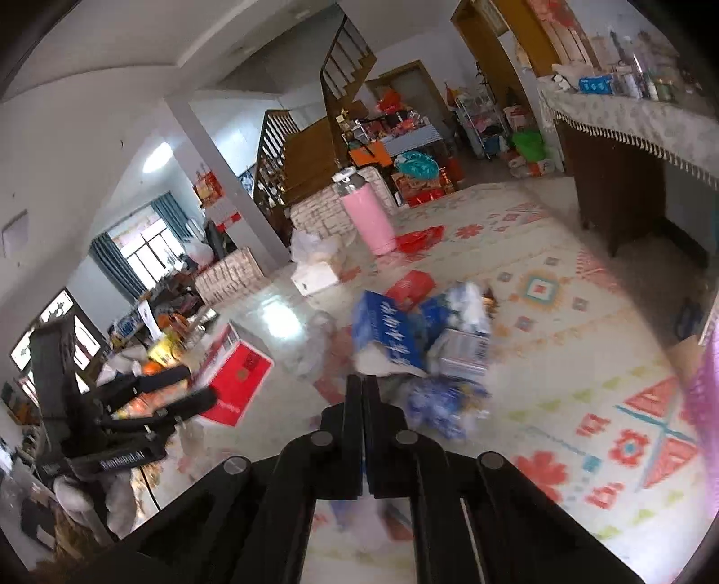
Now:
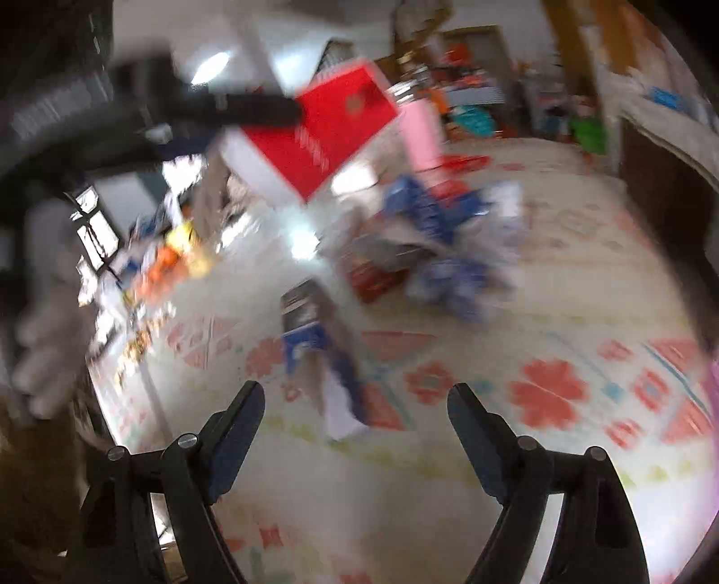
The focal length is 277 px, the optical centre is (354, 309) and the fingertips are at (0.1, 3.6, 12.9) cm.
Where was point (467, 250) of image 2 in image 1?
[442, 370]
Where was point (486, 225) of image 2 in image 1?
[455, 339]
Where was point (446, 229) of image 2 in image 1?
[418, 351]
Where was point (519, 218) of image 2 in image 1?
[484, 320]
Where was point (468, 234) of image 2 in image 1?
[440, 355]
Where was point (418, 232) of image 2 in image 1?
[392, 360]
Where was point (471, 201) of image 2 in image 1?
[437, 308]
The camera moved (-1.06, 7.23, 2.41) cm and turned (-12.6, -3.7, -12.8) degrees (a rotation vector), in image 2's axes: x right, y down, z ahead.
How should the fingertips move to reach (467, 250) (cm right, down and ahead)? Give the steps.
In image 1: (442, 370)
Lens distortion: too large to triangulate
Depth ≈ 21.6 cm
Right of the camera ≈ 9.5 cm
Down from the camera ≈ -5.0 cm
From the fingertips = (right, down, depth) - fingertips = (9.5, -5.0, 21.6) - (0.1, 3.6, 12.9) = (9.4, -8.6, 8.7) cm
Is that point where the fingertips would close? no
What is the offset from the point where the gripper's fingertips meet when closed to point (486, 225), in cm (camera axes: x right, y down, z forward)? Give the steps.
In image 1: (455, 339)
Lens distortion: too large to triangulate
Depth ≈ 21.6 cm
Right of the camera ≈ 11.6 cm
Down from the camera ≈ -7.5 cm
From the fingertips = (right, down, depth) - fingertips = (11.6, -7.5, 21.6) - (0.1, 3.6, 12.9) = (11.5, -11.1, 8.7) cm
Is that point where the fingertips would close? no
